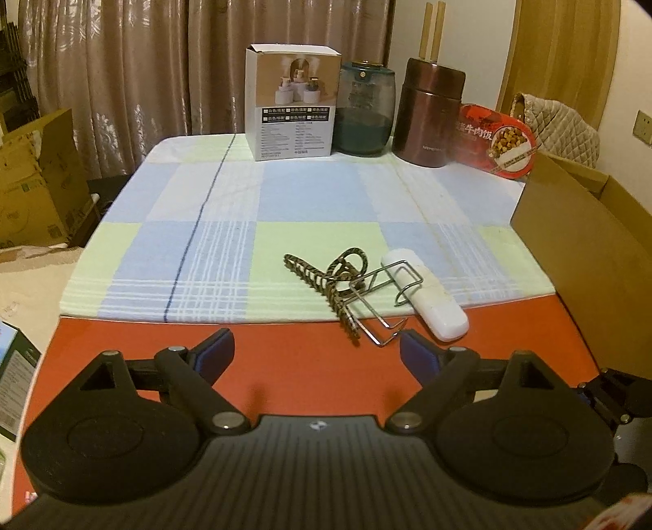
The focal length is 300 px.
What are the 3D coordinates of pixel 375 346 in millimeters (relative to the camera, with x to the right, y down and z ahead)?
(47, 71, 243)

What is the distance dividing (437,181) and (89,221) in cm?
116.0

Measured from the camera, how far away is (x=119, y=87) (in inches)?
39.80

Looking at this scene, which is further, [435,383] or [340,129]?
[340,129]

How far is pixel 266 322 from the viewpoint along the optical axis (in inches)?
9.96

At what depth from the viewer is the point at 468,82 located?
661 mm

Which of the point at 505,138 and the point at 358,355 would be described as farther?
the point at 505,138

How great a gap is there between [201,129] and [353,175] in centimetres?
102.5

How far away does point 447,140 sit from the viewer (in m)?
0.497

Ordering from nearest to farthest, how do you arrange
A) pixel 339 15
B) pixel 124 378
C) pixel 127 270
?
pixel 124 378, pixel 127 270, pixel 339 15

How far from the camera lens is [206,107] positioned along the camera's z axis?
1136 millimetres

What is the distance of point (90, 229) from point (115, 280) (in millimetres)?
953

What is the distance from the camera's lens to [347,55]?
115.1 centimetres

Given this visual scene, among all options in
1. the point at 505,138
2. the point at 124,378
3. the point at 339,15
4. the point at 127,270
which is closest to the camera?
the point at 124,378

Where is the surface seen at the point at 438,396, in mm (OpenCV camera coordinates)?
(31, 36, 70)

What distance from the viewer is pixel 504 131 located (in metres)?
0.495

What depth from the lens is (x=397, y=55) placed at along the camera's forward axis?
1037 mm

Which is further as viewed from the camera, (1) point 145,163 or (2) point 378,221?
(1) point 145,163

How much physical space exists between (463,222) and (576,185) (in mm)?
173

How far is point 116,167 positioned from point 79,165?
53.8 centimetres

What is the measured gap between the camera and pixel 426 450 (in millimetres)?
50

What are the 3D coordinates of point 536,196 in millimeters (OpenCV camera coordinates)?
(299, -88, 336)

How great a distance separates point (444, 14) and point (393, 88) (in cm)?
57.6
